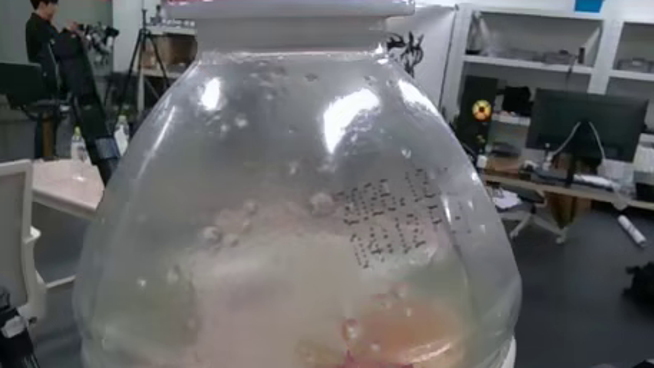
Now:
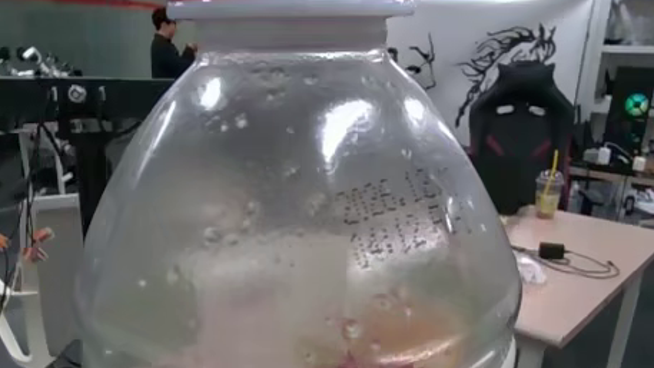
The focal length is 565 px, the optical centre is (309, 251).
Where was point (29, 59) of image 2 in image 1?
out of view
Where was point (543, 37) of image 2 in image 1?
[412, 44]
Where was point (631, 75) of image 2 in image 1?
[477, 83]
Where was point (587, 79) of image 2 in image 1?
[450, 85]
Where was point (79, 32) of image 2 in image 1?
out of view
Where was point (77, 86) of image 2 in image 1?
out of view
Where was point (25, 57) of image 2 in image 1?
out of view
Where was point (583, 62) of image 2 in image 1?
[446, 69]
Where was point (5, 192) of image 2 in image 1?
out of view
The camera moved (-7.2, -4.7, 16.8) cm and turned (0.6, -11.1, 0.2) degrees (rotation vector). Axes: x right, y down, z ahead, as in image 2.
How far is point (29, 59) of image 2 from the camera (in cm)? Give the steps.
In image 1: out of view, so can't triangulate
Depth: about 508.8 cm
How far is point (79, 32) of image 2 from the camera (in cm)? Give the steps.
In image 1: out of view, so can't triangulate
Depth: about 663.2 cm
